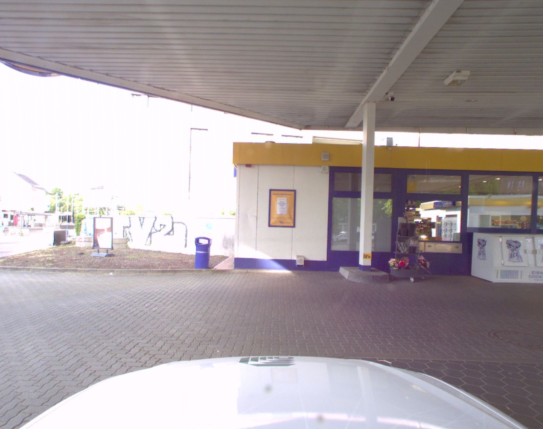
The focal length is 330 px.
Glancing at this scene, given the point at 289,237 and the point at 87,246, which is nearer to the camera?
the point at 289,237

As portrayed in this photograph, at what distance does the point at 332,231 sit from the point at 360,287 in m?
2.36

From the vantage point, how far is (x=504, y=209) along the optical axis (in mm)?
14090

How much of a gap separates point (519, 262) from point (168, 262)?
975 cm

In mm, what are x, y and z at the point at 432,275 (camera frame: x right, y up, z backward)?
(4330, -1630, -9014)

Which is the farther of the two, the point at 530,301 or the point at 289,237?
the point at 289,237

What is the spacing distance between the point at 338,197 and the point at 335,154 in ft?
3.80

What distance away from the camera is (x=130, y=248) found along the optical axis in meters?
18.1

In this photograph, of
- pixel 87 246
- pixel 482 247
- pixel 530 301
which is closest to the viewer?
pixel 530 301

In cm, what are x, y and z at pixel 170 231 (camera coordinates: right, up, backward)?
(-501, -82, -1635)

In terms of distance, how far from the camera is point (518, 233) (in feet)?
30.2

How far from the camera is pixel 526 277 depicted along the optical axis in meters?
8.36

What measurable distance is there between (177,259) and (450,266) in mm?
8774

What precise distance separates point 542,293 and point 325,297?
489cm

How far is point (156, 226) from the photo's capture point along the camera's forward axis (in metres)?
17.1

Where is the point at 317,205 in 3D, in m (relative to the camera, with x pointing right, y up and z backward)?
(1.28, 0.24, -9.40)

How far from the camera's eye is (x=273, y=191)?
9.40 meters

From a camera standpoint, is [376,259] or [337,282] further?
[376,259]

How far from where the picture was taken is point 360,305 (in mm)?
6079

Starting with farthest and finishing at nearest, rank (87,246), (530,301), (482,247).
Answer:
(87,246), (482,247), (530,301)

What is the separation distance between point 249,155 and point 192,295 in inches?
171

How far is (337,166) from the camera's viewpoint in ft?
30.7

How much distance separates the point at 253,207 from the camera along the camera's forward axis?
940cm
